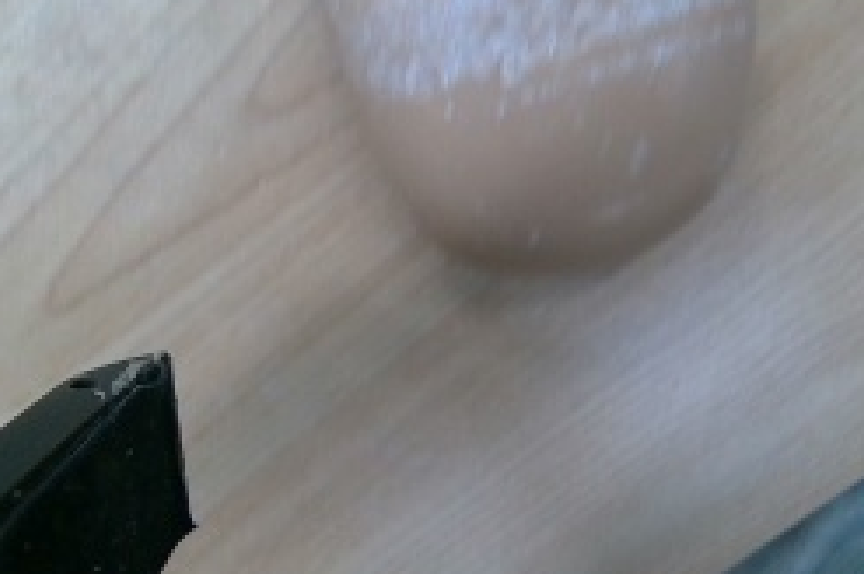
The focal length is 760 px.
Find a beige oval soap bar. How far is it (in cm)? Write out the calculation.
Position in the image: (547, 68)
Opposite edges: (365, 110), (743, 110)
Span in the image = 743 − 365 = 378 px
Physical span ≈ 5.2 cm
Distance from the camera = focal length × physical span / span in the image = 760 × 5.2 / 378 = 10.5 cm
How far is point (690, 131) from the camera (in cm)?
10.2
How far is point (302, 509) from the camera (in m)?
0.150
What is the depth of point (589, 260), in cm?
11.5
